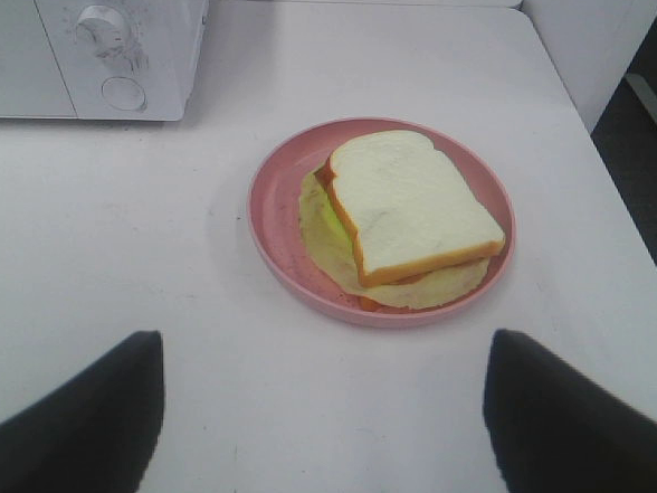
measured depth of the pink plate at [269, 208] = 462 millimeters.
closer one (pixel [377, 83], pixel [56, 36]) = Pixel [56, 36].
pixel [377, 83] → the pink plate at [269, 208] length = 213 millimeters.
depth of pixel [235, 87] = 568 millimeters.
